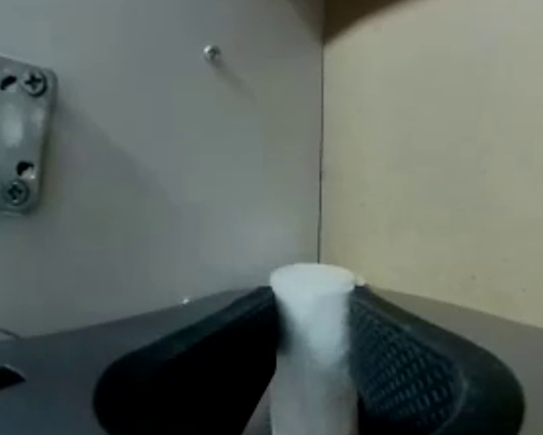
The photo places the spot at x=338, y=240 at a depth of 14.6 cm.
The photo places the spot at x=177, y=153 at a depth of 10.0 cm.
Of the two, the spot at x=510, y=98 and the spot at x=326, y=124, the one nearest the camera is the spot at x=510, y=98.
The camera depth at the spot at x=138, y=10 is 8.4 cm.
